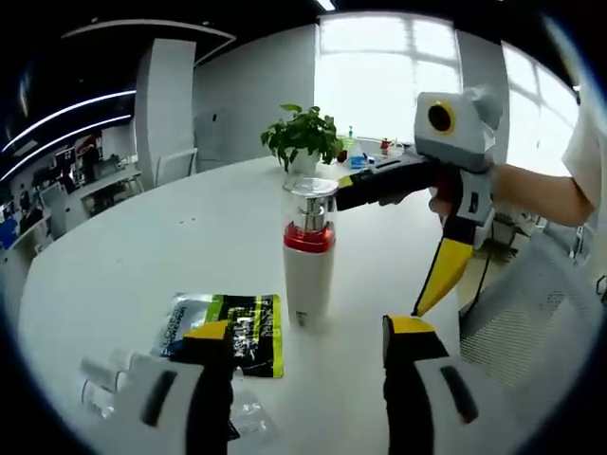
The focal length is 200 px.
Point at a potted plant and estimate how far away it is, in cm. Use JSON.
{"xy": [304, 139], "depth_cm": 80.5}
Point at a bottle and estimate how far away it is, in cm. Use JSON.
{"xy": [308, 234], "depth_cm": 15.5}
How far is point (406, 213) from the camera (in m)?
0.533
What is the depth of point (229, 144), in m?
2.835
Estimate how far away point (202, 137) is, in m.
2.993
